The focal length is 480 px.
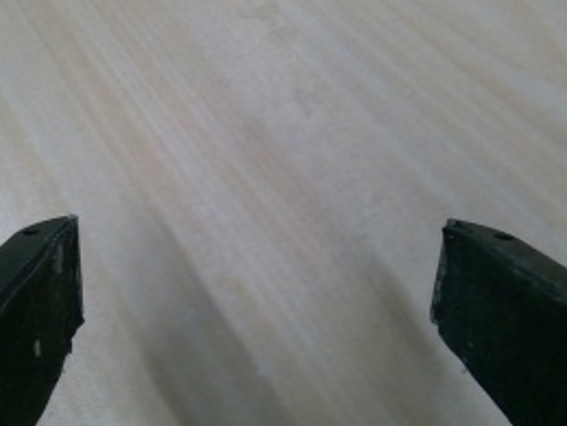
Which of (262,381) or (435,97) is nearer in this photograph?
(262,381)

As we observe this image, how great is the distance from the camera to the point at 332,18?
14.4 cm

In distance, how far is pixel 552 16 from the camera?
14.4 centimetres

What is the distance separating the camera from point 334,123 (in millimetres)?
135

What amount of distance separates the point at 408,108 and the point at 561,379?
0.083 metres

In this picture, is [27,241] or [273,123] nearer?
[27,241]

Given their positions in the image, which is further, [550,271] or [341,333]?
[341,333]

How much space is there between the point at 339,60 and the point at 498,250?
0.258ft

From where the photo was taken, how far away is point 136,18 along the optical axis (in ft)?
0.473

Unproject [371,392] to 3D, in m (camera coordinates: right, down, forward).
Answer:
(0.020, 0.042, 0.117)

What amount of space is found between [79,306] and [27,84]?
3.44 inches

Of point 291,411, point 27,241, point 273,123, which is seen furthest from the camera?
point 273,123

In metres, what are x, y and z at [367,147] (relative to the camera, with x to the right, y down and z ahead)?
(0.022, -0.018, 0.133)

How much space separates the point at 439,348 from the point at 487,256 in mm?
44

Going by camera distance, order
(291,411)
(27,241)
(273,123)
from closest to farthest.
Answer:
1. (27,241)
2. (291,411)
3. (273,123)

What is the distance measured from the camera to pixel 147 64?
140 millimetres

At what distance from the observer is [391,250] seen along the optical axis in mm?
126

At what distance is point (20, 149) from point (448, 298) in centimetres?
12.0

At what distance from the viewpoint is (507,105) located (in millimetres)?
137

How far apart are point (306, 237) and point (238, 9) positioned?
74mm

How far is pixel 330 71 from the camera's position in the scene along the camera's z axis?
13.9 centimetres

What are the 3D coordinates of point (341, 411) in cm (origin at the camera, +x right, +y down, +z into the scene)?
(1.3, 4.7, 11.5)

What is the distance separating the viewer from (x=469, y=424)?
11.6cm
